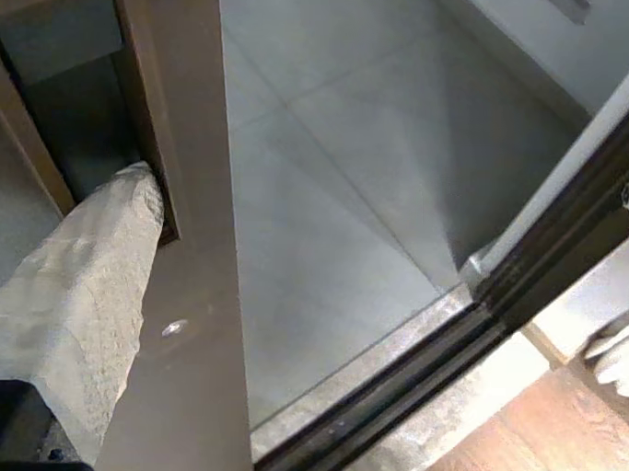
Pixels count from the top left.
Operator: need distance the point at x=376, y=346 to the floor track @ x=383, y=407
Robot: 0.13 m
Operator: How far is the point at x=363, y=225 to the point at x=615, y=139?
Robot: 0.68 m
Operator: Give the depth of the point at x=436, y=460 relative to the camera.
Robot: 1.12 m
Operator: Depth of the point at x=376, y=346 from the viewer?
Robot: 1.25 m
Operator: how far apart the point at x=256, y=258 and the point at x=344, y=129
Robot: 0.40 m
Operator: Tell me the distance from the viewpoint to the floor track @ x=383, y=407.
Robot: 1.17 m
